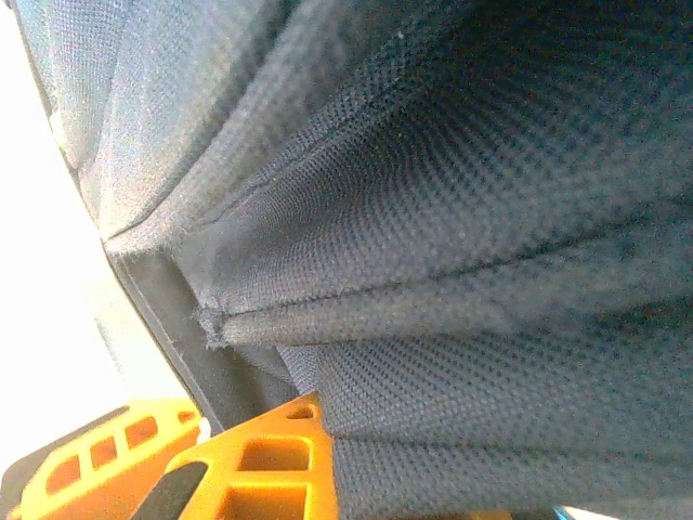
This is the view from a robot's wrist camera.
Distance of the spot at pixel (x=61, y=457) from the lens? Roughly is fine. Reply in plain English. The spot at pixel (x=61, y=457) lies at roughly 5 in from the camera.
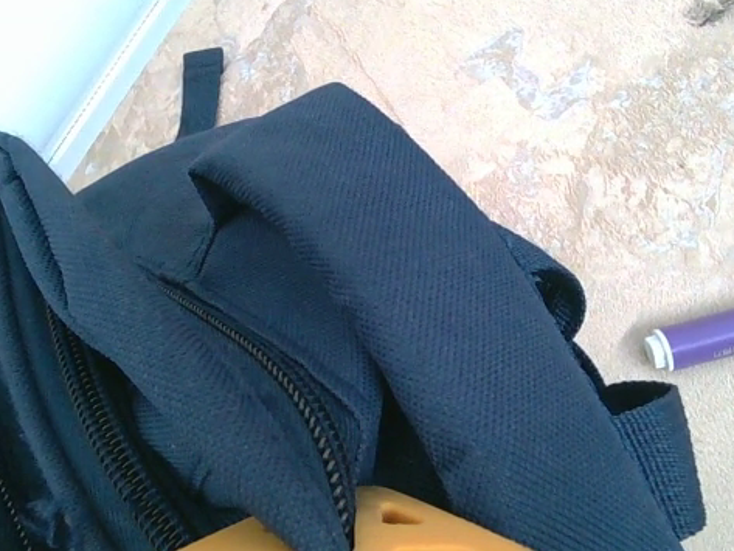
Distance of the spot at pixel (x=694, y=421) from the lens? Roughly is fine. Reply in plain English. The spot at pixel (x=694, y=421) lies at roughly 8 in from the camera.
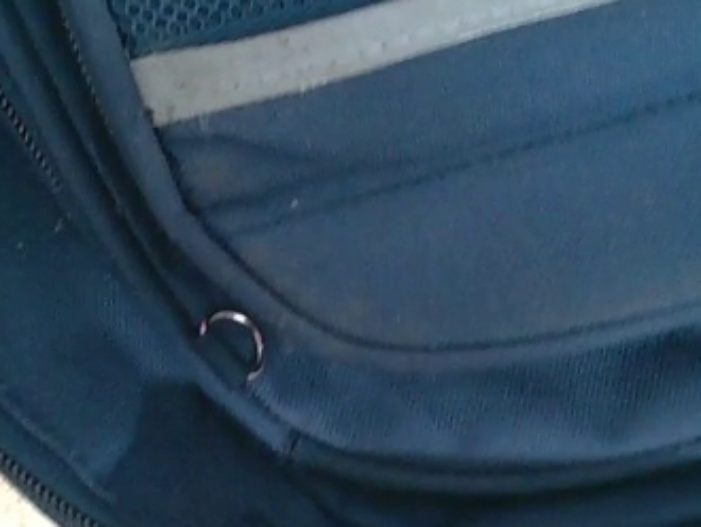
Distance of the spot at pixel (x=187, y=421) from the lens? Roughly is fine. Reply in plain English. The spot at pixel (x=187, y=421) lies at roughly 6 in from the camera.
